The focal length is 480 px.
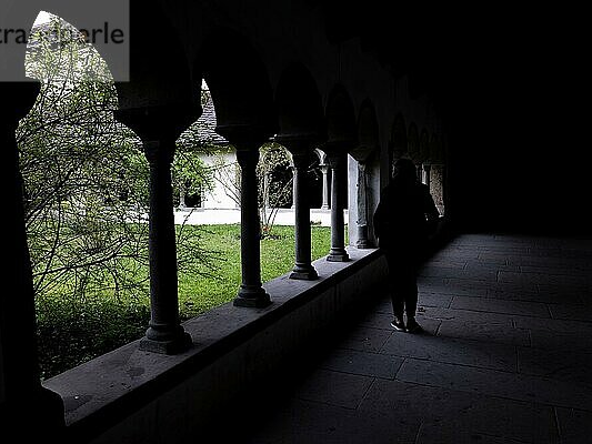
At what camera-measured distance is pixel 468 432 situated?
2.46 meters

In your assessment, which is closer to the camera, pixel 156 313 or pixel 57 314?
pixel 156 313

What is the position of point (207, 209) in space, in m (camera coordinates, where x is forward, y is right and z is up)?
(15.52, -2.87, 0.41)

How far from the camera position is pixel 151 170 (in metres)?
2.44

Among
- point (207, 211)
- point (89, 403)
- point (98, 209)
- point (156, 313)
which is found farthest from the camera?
point (207, 211)

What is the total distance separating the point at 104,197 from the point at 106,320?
1.74 metres

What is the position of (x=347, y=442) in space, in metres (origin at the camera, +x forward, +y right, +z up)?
(2.40, 0.26, -1.10)

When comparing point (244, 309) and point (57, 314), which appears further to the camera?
point (57, 314)

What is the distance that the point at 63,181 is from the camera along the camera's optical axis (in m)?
3.45

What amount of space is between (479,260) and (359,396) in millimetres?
5403

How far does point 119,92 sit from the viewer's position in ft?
8.15

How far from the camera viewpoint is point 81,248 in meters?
3.72

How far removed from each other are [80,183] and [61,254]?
0.58 metres

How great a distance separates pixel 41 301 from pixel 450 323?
3.56m

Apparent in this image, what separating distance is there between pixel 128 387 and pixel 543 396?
2.36m

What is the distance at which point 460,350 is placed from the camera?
11.9 feet

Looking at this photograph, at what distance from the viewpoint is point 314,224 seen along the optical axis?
14516 millimetres

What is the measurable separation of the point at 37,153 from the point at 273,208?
30.1 ft

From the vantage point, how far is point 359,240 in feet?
19.5

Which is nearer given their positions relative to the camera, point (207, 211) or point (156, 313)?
point (156, 313)

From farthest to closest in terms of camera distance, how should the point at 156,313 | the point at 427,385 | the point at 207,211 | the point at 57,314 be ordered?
the point at 207,211 → the point at 57,314 → the point at 427,385 → the point at 156,313

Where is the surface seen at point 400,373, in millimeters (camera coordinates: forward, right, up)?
(3220, 701, -1017)

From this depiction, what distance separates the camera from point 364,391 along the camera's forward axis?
9.73 feet
